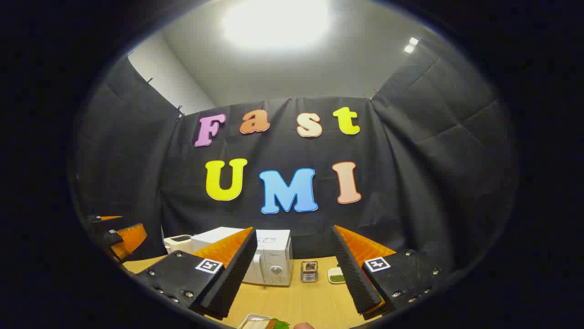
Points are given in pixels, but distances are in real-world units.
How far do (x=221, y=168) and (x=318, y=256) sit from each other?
35.62 inches

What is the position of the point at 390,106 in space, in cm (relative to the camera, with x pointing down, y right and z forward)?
(-50.9, 71.5, 81.1)

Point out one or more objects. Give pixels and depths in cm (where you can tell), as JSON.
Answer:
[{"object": "small dish", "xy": [336, 272], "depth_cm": 49.5}, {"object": "white toaster", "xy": [178, 242]}, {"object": "table", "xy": [292, 301]}, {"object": "white plate", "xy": [247, 319]}, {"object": "small metal holder", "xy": [309, 271], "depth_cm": 44.3}, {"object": "microwave", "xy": [269, 257], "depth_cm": 41.2}]

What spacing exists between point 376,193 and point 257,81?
2.51m

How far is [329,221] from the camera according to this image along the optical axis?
31.68 inches

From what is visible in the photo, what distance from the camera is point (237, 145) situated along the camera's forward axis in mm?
980

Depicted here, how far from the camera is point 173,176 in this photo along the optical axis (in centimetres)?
87.0

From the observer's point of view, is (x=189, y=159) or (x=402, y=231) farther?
(x=189, y=159)

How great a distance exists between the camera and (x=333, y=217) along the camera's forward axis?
0.81 metres

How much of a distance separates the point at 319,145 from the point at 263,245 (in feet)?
2.50

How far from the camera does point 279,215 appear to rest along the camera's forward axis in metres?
0.83

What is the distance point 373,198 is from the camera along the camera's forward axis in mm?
820

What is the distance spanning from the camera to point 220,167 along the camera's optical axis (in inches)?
36.44

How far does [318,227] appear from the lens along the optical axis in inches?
31.41

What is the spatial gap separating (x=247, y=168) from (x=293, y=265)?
0.73m

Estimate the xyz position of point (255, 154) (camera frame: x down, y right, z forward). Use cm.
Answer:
(-10.4, -25.8, 95.8)

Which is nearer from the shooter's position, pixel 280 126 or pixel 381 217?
pixel 381 217

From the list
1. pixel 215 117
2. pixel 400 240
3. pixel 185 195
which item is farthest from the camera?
pixel 215 117
